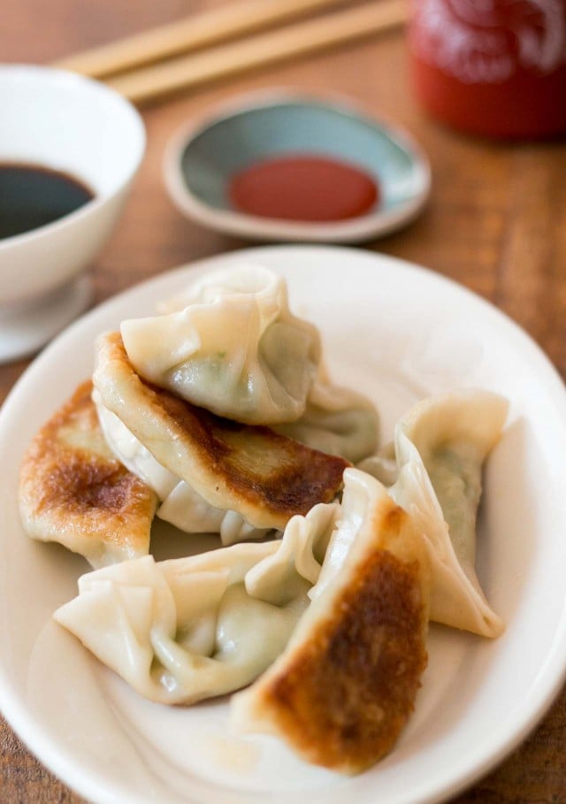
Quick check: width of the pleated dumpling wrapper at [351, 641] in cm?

3.2 cm

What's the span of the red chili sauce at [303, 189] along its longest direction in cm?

5.5 cm

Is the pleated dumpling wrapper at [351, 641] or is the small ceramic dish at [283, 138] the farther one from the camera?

the small ceramic dish

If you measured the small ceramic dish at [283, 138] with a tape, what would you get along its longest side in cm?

10.0 cm

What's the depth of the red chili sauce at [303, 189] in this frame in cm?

52.8 cm

